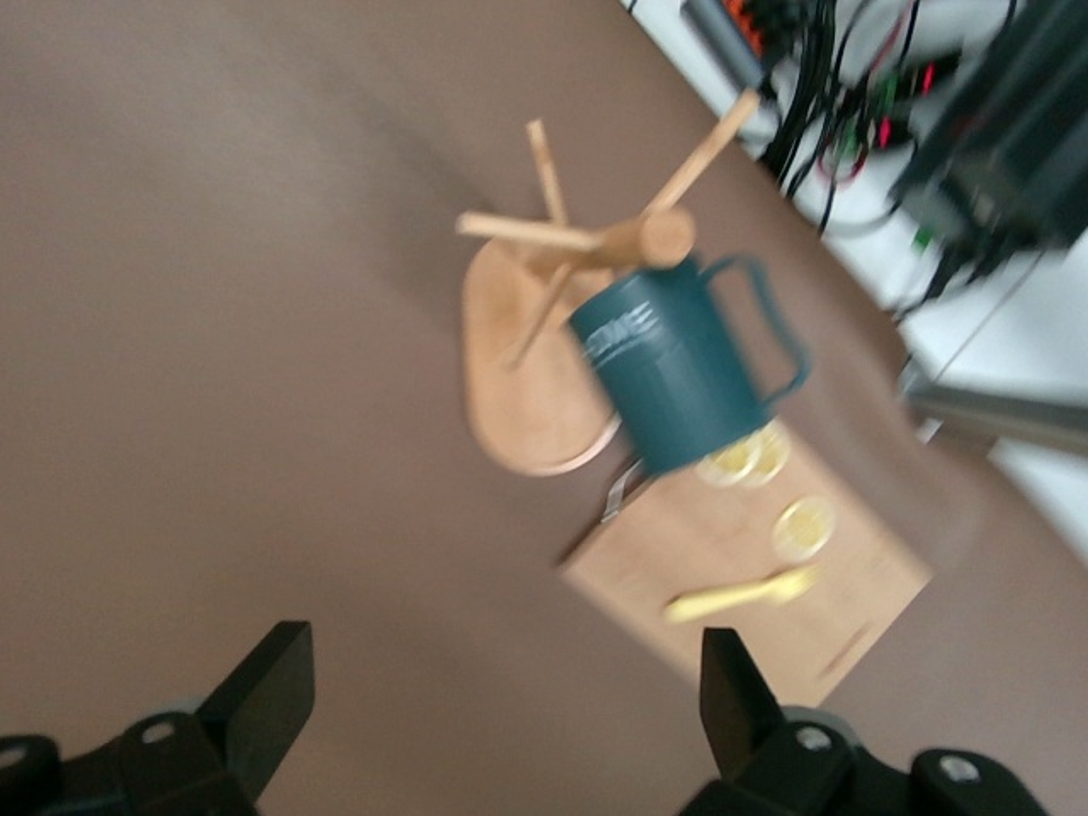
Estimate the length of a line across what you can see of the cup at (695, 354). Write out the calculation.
Real span ≈ 9.3 cm
Opposite edges: (650, 269), (739, 437)
Apparent span = √((739 - 650)² + (437 - 269)²) = 190 px
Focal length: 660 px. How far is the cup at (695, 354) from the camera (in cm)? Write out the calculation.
Depth = focal length × real span / apparent span = 660 × 9.3 / 190 = 32.3 cm
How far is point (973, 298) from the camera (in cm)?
68.3
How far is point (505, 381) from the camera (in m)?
0.569
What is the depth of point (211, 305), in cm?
51.5
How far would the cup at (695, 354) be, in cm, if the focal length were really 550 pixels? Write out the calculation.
Depth = focal length × real span / apparent span = 550 × 9.3 / 190 = 26.9 cm
